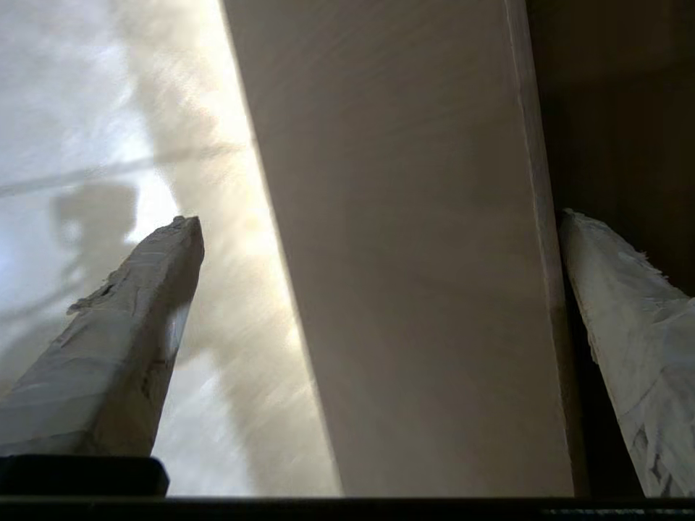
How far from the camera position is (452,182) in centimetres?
14.4

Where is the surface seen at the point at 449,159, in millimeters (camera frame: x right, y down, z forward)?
(31, -31, 143)

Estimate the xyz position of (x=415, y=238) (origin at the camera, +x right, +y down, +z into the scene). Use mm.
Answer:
(25, -8, 170)

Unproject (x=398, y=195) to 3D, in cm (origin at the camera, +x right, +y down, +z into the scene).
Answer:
(1.9, -2.4, 17.3)

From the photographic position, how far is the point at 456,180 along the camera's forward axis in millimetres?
143

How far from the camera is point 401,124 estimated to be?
0.159 m

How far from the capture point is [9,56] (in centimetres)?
26.8

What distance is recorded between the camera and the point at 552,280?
124mm

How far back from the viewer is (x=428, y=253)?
6.49 inches

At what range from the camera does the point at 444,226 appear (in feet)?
0.504

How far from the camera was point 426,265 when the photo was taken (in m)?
0.169

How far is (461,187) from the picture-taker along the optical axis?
0.465 feet
